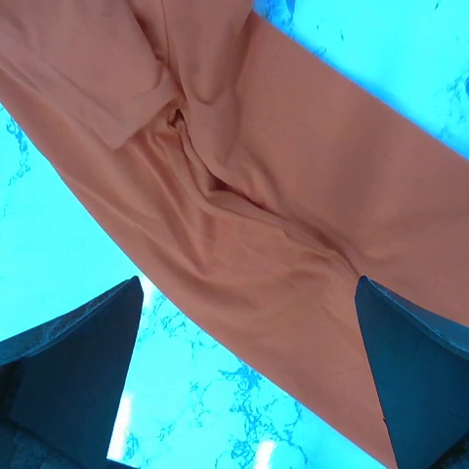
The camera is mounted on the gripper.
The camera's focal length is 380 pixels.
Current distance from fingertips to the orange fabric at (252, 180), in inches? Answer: 5.4in.
